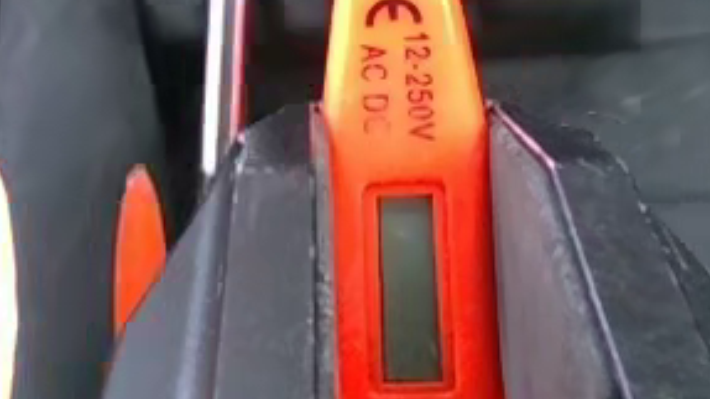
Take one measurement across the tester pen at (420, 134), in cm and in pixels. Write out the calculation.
True span ≈ 1.5 cm
Edge pixels: (330, 137), (486, 133)
Apparent span = √((486 − 330)² + (137 − 133)²) = 156 px
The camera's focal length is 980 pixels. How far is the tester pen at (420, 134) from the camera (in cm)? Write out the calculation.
Depth = focal length × true span ÷ apparent span = 980 × 1.5 ÷ 156 = 9.4 cm
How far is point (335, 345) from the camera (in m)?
0.065
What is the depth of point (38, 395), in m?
0.100
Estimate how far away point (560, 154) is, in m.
0.085
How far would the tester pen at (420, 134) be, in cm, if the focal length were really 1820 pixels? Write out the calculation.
Depth = focal length × true span ÷ apparent span = 1820 × 1.5 ÷ 156 = 17.5 cm
